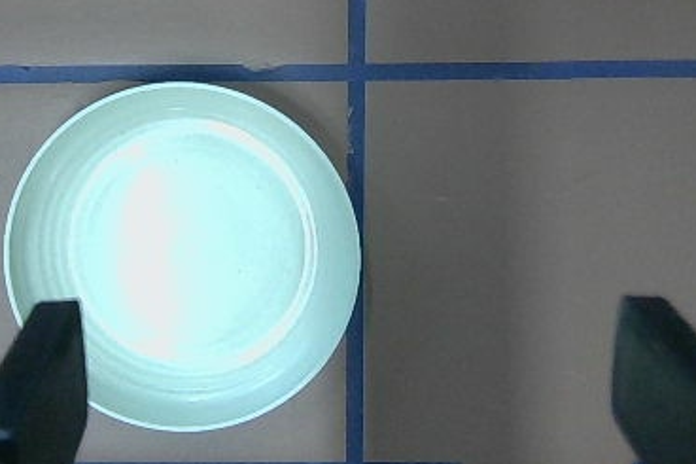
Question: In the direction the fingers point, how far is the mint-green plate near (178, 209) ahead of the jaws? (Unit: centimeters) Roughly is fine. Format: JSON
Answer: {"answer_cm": 33}

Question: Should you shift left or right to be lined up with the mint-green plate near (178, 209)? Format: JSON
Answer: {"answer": "left"}

